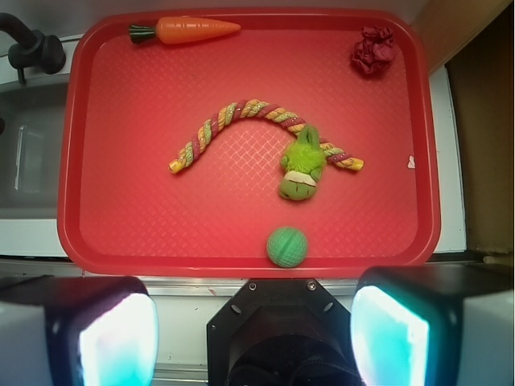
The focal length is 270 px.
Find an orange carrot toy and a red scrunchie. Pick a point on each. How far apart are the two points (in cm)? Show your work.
Orange carrot toy: at (190, 30), depth: about 29.2 cm
Red scrunchie: at (373, 51), depth: about 27.6 cm
Gap in the image plane: about 20.4 cm
Depth gap = 29.2 - 27.6 = 1.6 cm
Distance = sqrt(gap in the image plane^2 + depth gap^2) = sqrt(20.4^2 + 1.6^2) = 20.5 cm
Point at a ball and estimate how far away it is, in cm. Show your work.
Location: (287, 247)
Opposite edges: (266, 247), (307, 247)
Size in pixels = 307 - 266 = 41 px
True size: about 3.9 cm
Distance = focal length * true size / size in pixels = 270 * 3.9 / 41 = 25.7 cm
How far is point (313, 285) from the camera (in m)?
0.262
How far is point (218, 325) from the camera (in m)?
0.259
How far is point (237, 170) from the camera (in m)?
0.291
